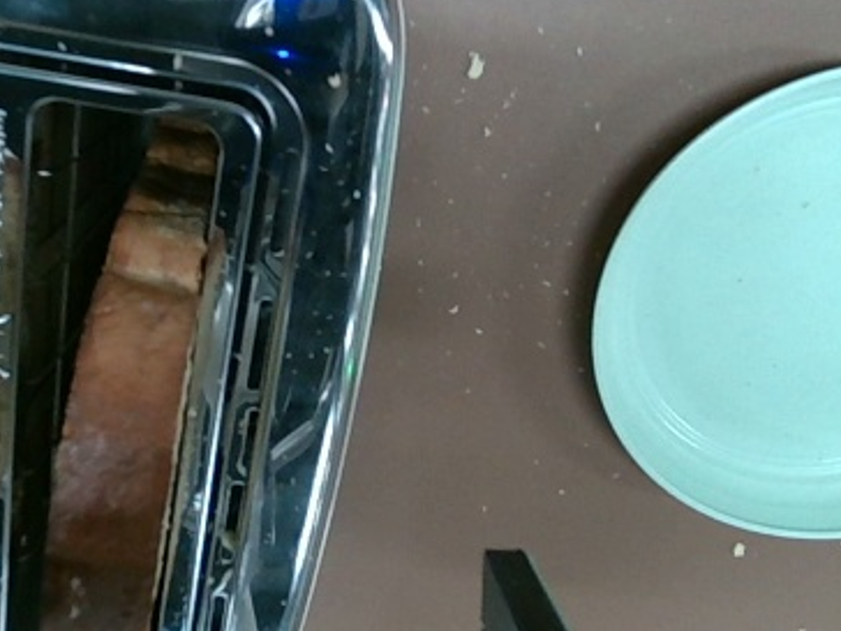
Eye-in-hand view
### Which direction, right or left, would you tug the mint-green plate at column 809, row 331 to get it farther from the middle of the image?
Right

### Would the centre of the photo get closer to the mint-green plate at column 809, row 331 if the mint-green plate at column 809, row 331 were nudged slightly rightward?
No

